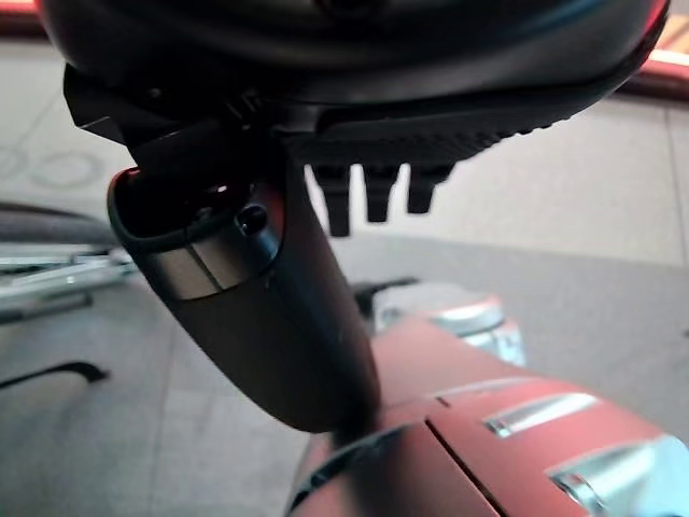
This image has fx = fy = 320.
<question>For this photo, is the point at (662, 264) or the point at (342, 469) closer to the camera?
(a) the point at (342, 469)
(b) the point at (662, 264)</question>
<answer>(a) the point at (342, 469)</answer>
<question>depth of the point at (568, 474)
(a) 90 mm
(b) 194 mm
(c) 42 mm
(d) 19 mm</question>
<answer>(a) 90 mm</answer>
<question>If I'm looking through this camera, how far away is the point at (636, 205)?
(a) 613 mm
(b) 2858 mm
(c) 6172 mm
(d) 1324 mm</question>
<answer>(a) 613 mm</answer>
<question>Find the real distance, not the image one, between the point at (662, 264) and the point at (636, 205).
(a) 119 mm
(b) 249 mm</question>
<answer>(a) 119 mm</answer>
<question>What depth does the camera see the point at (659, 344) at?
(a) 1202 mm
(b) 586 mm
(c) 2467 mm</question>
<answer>(b) 586 mm</answer>
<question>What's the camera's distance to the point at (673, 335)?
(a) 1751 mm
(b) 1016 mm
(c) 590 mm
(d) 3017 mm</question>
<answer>(c) 590 mm</answer>
